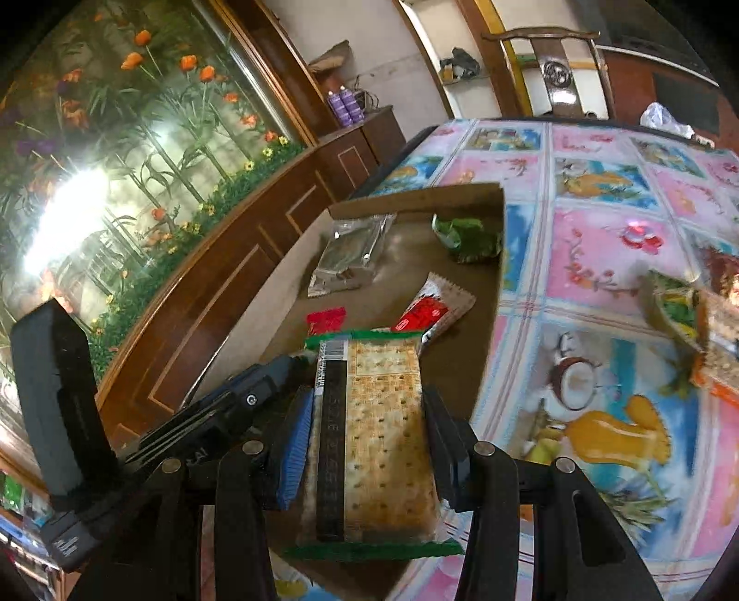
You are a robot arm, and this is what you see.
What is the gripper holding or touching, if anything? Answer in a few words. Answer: A clear packet of square crackers
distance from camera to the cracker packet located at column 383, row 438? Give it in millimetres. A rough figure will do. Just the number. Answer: 96
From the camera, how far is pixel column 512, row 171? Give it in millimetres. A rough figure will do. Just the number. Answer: 290
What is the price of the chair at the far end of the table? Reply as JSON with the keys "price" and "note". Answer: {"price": null, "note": "The photo doesn't show what the chair costs, so I can't tell."}
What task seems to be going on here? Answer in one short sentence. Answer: Packaged snacks seem to be being moved into or out of a cardboard box on a table.
